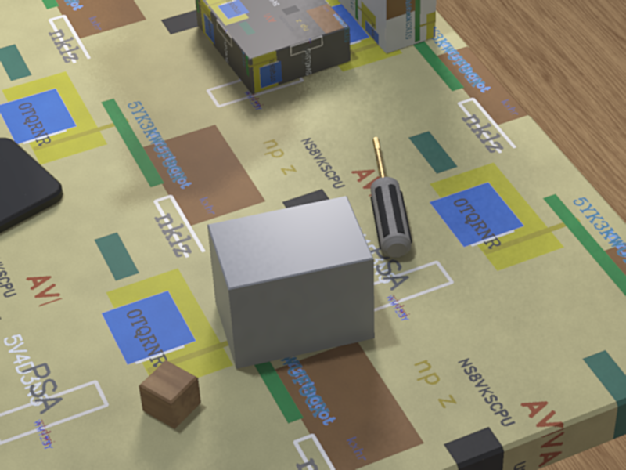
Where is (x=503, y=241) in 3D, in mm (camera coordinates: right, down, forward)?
(107, 4, 914)

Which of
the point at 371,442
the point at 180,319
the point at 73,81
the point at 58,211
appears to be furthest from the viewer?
the point at 73,81

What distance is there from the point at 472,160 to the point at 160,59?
0.22 meters

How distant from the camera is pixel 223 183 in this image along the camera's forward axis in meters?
0.96

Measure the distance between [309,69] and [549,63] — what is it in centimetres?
135.3

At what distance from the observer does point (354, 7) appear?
106.4cm

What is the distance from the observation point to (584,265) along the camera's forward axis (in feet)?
2.95

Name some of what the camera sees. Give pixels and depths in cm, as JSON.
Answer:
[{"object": "cube", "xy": [170, 394], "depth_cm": 81.1}, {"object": "block", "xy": [293, 281], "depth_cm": 81.8}]

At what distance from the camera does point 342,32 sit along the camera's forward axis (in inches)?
40.13

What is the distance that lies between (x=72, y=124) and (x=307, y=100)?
146 millimetres

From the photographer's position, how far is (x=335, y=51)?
3.367 ft

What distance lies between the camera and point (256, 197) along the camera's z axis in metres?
0.95

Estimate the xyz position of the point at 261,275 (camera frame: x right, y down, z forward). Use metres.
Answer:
(-0.026, 0.020, 0.816)

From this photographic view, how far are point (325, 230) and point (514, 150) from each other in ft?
0.59

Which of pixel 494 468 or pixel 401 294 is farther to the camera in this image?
pixel 401 294

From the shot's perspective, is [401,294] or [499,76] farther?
[499,76]

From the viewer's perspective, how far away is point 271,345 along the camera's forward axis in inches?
33.28

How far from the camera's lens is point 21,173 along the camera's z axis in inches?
37.68
